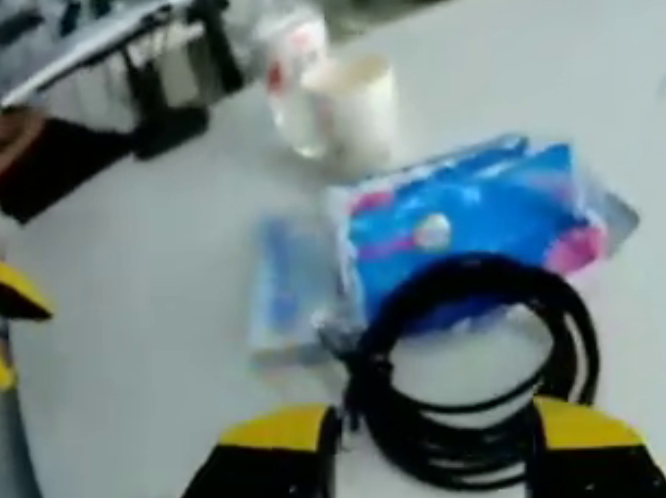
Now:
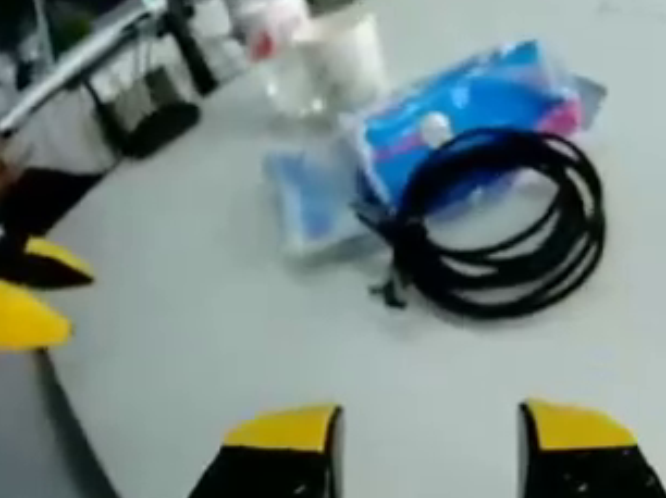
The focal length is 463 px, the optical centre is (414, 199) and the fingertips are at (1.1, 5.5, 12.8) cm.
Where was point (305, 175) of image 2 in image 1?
[286, 247]
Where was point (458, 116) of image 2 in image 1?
[463, 219]
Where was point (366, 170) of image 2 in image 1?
[342, 274]
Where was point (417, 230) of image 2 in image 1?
[380, 369]
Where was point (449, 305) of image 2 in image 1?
[404, 464]
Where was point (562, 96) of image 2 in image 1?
[587, 219]
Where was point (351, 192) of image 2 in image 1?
[328, 285]
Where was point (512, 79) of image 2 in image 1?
[534, 186]
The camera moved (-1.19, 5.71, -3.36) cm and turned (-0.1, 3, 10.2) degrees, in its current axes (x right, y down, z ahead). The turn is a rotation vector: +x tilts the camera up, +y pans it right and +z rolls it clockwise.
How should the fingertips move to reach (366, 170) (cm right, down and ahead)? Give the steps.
In image 1: (342, 274)
Lens distortion: small
Without the rotation = (342, 274) rotated by (0.1, -3, -10.2) degrees = (332, 288)
Disparity in y = 288 − 170 = 118 px
Pixels from centre = 288 − 199 = 89 px
Depth = (focal length × move down − pixels from centre × move ahead) ÷ disparity = (463 × 5.71 − 89 × (-3.36)) ÷ 118 = (2643.73 − (-299.04)) ÷ 118 = 2942.77 ÷ 118 = 24.9 cm
Right of the camera = (x − centre x) × depth ÷ focal length = (366 − 414) × 24.9 ÷ 463 = -2.6 cm
Down from the camera = (y − centre y) × depth ÷ focal length = (170 − 199) × 24.9 ÷ 463 = -1.6 cm
Offset = (right, down, depth) − fingertips = (-2.6, -1.6, 24.9) − (1.1, 5.5, 12.8) = (-3.7, -7.1, 12.1) cm
Is that point where the fingertips would close? no
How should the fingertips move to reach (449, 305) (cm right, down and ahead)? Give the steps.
In image 1: (404, 464)
Lens distortion: too large to triangulate
Estimated depth ≈ 19.4 cm
Right of the camera = (x − centre x) × depth ÷ focal length = (449 − 414) × 19.4 ÷ 463 = 1.5 cm
Down from the camera = (y − centre y) × depth ÷ focal length = (305 − 199) × 19.4 ÷ 463 = 4.4 cm
Offset = (right, down, depth) − fingertips = (1.5, 4.4, 19.4) − (1.1, 5.5, 12.8) = (0.4, -1.1, 6.6) cm
Is that point where the fingertips would close? no
